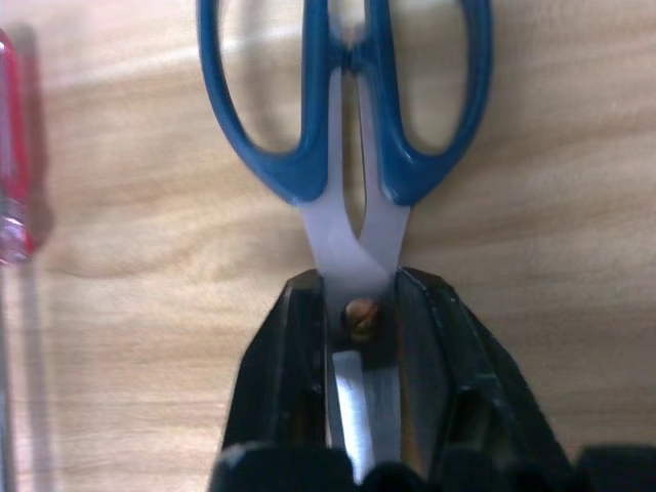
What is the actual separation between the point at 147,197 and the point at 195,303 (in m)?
0.04

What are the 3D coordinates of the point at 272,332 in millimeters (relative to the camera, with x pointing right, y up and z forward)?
(-10, -16, 76)

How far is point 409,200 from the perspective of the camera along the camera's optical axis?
0.339 feet

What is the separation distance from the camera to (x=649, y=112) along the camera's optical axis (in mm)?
104

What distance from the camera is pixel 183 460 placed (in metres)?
0.11

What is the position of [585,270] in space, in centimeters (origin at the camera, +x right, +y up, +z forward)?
(6.6, -0.6, 10.1)

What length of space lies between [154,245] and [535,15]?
13.0cm

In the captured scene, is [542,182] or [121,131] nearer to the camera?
[542,182]

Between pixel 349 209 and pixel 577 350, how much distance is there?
67 millimetres

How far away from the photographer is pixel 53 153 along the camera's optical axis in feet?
0.45

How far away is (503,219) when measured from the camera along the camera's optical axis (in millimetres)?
106

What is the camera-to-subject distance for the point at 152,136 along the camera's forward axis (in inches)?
5.12

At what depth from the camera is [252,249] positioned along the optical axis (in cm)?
11.7

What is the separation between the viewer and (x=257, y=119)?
0.12 metres

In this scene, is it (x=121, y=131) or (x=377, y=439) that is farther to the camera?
(x=121, y=131)

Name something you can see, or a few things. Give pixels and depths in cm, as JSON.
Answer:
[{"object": "blue-handled scissors", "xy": [350, 132], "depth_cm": 11.2}]

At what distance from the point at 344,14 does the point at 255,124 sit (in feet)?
0.14
